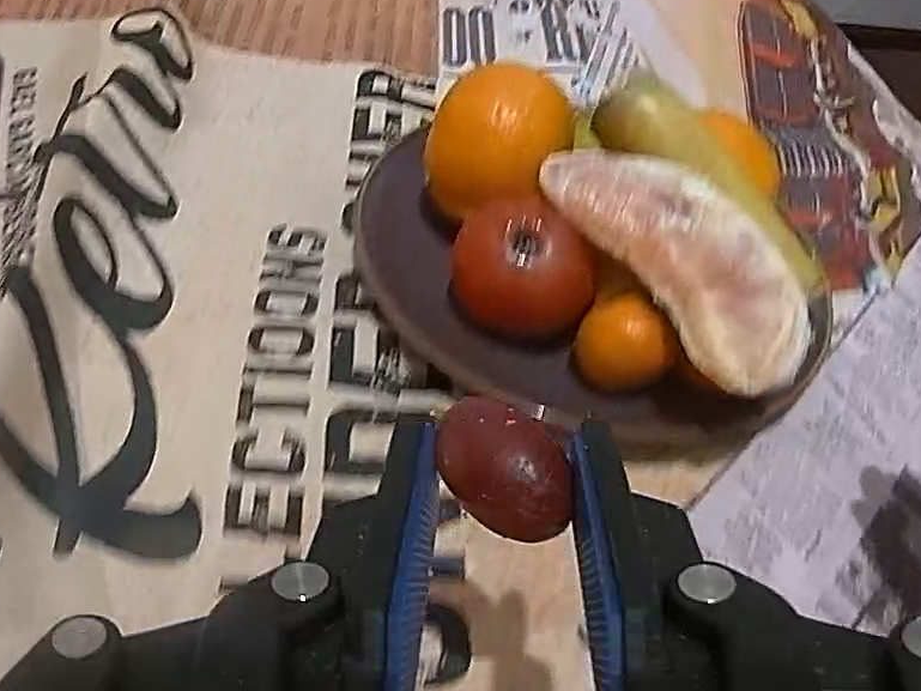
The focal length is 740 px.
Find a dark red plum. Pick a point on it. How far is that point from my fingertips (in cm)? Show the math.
Where the fingertips would meet: at (507, 447), depth: about 13.1 cm
Dark red plum: at (508, 470), depth: about 10.8 cm
Forward = object depth - fingertip depth = 10.8 - 13.1 = -2.3 cm
Right of the fingertips: about 0.0 cm
Down from the fingertips: about -0.2 cm
Distance = sqrt(forward^2 + right^2 + down^2) = sqrt((-2.3)^2 + 0.0^2 + (-0.2)^2) = 2.3 cm
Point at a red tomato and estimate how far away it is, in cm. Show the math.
Pixel: (522, 266)
Edge pixels: (523, 195), (523, 344)
Span in pixels = 344 - 195 = 149 px
True span: about 4.9 cm
Distance = focal length * true span / span in pixels = 740 * 4.9 / 149 = 24.3 cm
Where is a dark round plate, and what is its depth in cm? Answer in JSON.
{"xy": [394, 252], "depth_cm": 26.5}
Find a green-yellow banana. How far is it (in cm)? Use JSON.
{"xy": [658, 126], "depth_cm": 25.3}
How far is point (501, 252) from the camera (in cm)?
23.4
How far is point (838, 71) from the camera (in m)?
0.467
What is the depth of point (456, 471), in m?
0.111
